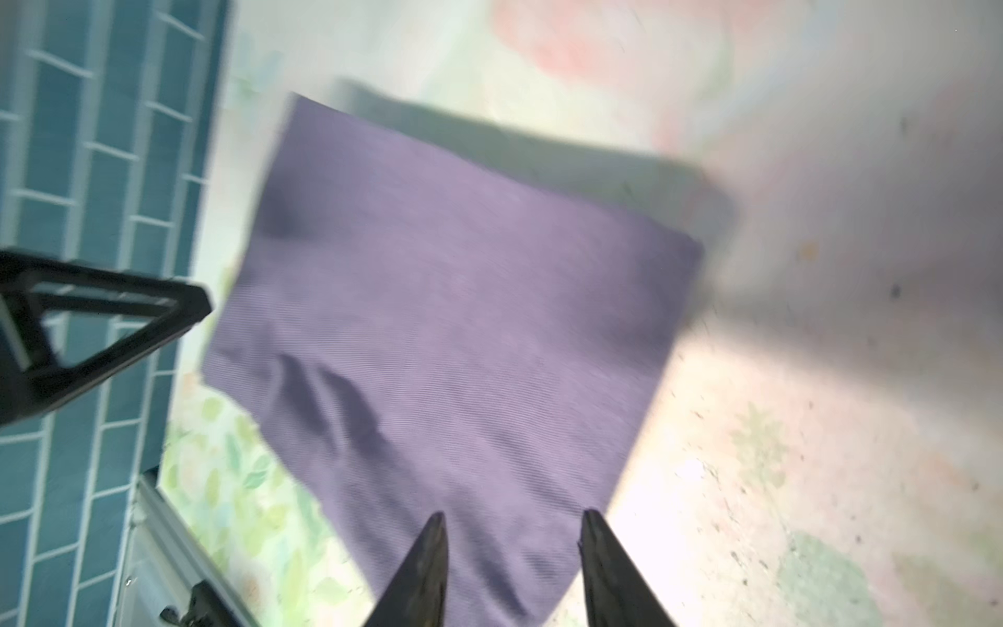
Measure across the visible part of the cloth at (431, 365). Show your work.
True span ≈ 27.1 cm
Edge pixels: (359, 570), (500, 174)
Span in pixels = sqrt((500 - 359)^2 + (570 - 174)^2) = 420 px
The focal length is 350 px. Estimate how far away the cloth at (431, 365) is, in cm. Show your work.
Depth = focal length * true span / span in pixels = 350 * 27.1 / 420 = 22.6 cm
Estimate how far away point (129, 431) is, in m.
0.468
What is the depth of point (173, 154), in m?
0.426
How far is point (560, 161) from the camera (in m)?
0.205
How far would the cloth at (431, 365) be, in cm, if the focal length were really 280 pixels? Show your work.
Depth = focal length * true span / span in pixels = 280 * 27.1 / 420 = 18.1 cm
